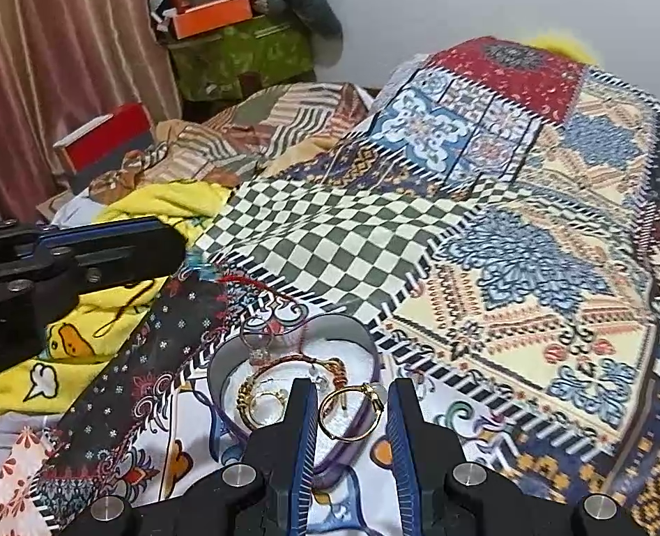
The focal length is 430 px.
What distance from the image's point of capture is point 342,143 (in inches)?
22.28

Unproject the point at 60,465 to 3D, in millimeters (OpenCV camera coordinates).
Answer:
(-205, 146, 253)

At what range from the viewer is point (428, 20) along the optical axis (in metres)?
1.331

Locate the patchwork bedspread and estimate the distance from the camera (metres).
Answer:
[499,258], 0.287 metres

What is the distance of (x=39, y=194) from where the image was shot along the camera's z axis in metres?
1.429

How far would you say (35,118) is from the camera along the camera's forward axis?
4.435 feet

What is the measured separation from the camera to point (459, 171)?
54.0 centimetres

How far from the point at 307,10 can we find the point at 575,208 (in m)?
1.404

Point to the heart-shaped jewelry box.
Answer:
(290, 378)

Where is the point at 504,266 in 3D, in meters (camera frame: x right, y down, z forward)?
(0.120, -0.002, 0.280)

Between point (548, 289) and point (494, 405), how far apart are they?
9.2cm

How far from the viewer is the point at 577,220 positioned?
396mm

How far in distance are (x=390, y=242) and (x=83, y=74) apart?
173.9cm

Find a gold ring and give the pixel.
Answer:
(350, 410)

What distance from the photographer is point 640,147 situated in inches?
19.00

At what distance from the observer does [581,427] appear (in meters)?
0.197

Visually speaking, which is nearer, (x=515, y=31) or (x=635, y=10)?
(x=635, y=10)

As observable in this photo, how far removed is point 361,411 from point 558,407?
11.2cm

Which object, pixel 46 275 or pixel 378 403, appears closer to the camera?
pixel 46 275

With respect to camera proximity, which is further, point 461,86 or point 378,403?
point 461,86
